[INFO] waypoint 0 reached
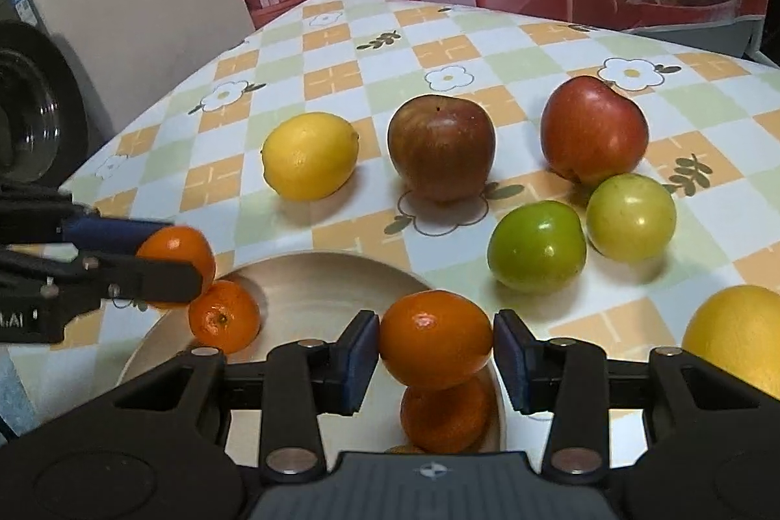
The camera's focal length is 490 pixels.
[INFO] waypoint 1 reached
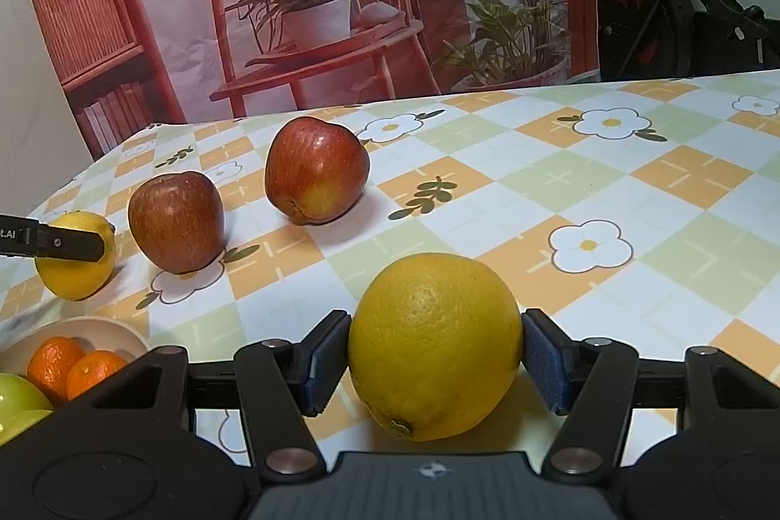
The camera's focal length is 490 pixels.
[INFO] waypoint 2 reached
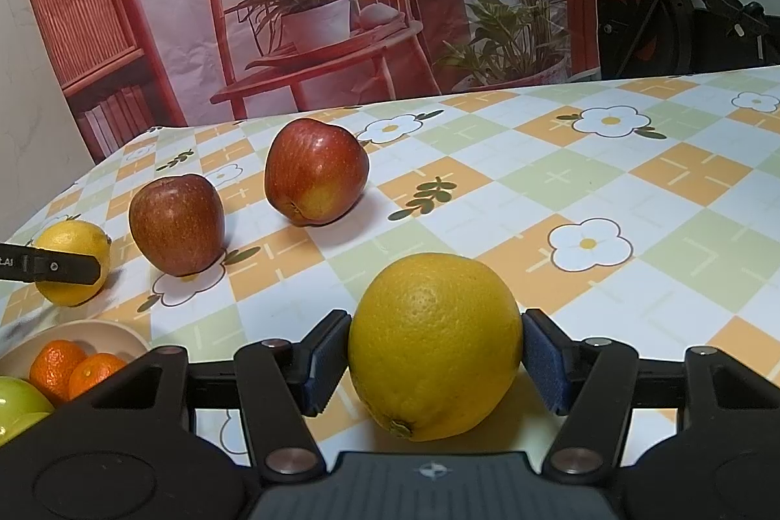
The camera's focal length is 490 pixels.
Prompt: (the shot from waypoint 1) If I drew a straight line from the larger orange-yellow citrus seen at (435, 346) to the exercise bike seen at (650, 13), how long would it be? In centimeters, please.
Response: Roughly 122.9 centimetres.

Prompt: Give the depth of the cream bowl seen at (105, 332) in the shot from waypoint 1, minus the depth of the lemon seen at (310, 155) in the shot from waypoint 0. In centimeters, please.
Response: -9.0 centimetres.

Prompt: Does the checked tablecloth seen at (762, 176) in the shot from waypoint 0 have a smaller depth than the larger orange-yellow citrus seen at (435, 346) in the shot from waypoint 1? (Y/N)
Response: N.

